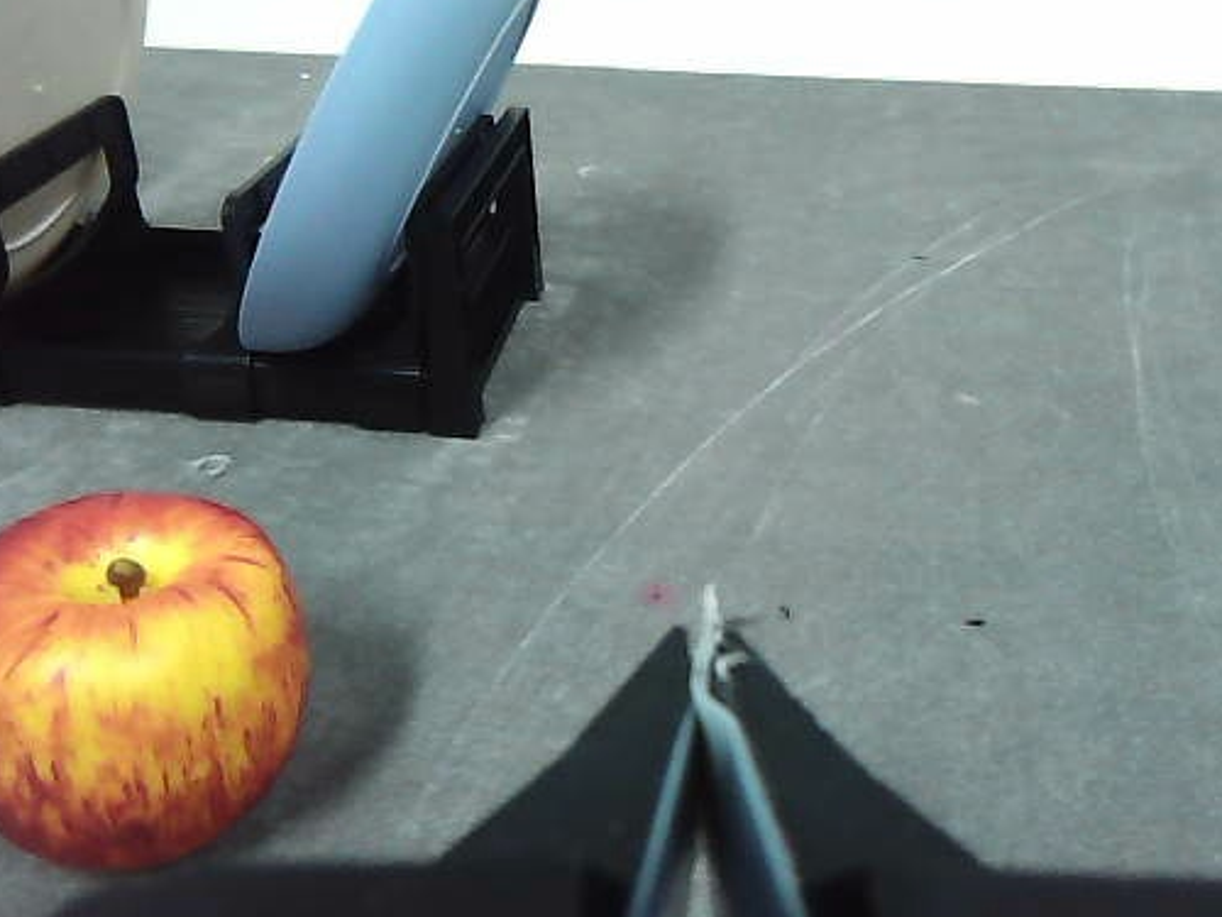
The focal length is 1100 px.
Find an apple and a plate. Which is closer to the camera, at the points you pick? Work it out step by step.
Apple: pixel (118, 666), depth ≈ 20.3 cm
Plate: pixel (424, 67), depth ≈ 29.4 cm
Comparison: 20.3 < 29.4
Closer to the camera: apple
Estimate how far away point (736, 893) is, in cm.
9.9
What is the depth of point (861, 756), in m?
0.267
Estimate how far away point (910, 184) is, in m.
0.582
